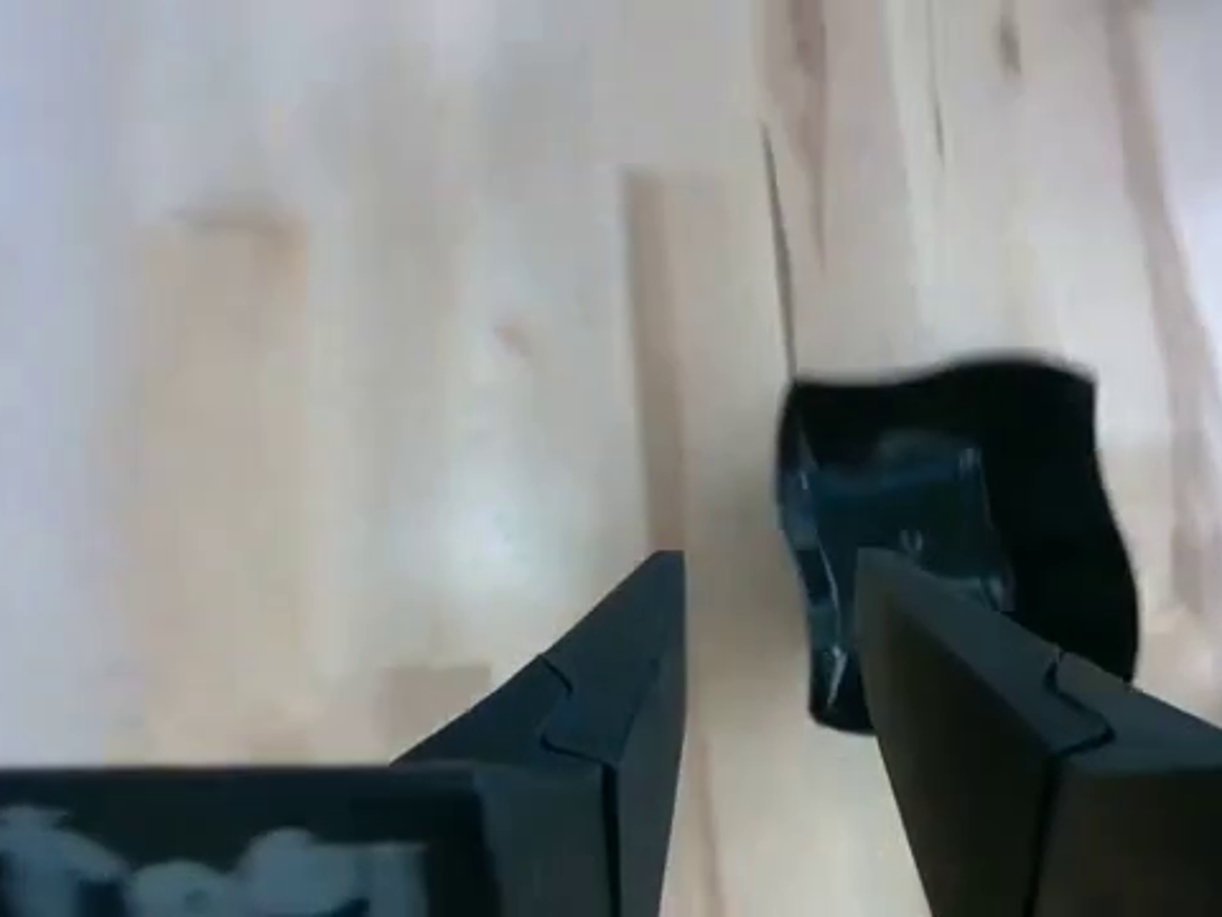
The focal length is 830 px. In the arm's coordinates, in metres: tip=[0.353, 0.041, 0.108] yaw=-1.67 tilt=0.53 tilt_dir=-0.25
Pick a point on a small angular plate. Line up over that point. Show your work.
Small angular plate: at (961, 551)
Going straight down, the gripper lands at: (710, 594)
Offset right in the picture ≈ 0.067 m
Offset up in the picture ≈ 0.011 m
Picture right, in the arm's axes = (cos(yaw), sin(yaw)) = (cos(-1.67), sin(-1.67)) = (-0.099, -0.995)
Picture up, in the arm's axes = (-sin(yaw), cos(yaw)) = (0.995, -0.099)
Move = offset right · picture right + offset up · picture up = 0.067 · (-0.099, -0.995) + 0.011 · (0.995, -0.099) = (0.004, -0.068) m
Goal = tip + move = (0.353, 0.041) + (0.004, -0.068) = (0.357, -0.027) m
Length of the move = √(0.004² + (-0.068)²) = 0.068 m
Lined up to begin with (within 0.02 m)? 0.068 ≥ 0.02, so no
